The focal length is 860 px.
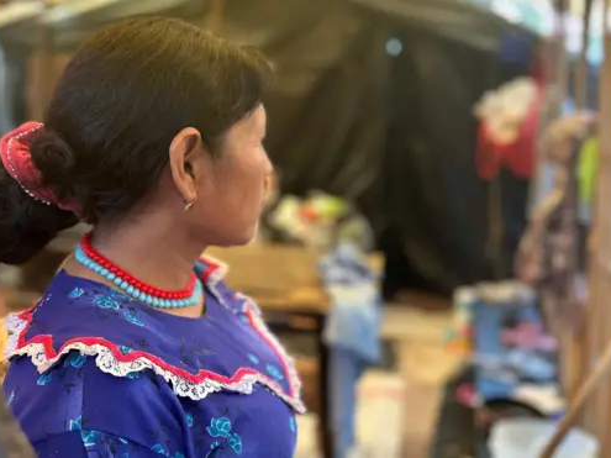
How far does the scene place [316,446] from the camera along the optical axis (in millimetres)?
2791

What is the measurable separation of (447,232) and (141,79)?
12.0 feet

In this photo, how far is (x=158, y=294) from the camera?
81 centimetres

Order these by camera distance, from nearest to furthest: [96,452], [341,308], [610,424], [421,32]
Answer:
1. [96,452]
2. [610,424]
3. [341,308]
4. [421,32]

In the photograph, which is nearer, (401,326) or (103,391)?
(103,391)

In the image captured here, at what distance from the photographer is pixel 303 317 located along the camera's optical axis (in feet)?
8.20

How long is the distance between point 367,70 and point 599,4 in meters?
2.23

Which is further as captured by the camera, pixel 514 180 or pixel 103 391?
pixel 514 180

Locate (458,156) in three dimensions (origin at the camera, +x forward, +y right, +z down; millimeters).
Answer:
(4191, 743, -353)

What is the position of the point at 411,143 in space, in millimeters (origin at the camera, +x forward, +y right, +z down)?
(4221, 519, -416)

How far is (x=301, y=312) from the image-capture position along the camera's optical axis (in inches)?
98.6

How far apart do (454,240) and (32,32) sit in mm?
2214

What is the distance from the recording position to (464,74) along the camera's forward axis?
13.5ft

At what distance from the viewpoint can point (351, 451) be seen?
2831mm

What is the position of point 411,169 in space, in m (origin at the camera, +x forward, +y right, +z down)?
(4.25, 0.52, -0.29)

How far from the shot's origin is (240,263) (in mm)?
2614

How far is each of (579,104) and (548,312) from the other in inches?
25.5

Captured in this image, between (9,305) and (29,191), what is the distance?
6.85ft

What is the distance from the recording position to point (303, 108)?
4172 mm

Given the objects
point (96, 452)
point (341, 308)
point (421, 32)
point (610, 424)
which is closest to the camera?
point (96, 452)

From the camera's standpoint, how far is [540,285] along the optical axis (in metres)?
2.34

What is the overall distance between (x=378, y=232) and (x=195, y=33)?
140 inches

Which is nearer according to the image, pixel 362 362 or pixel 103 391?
pixel 103 391
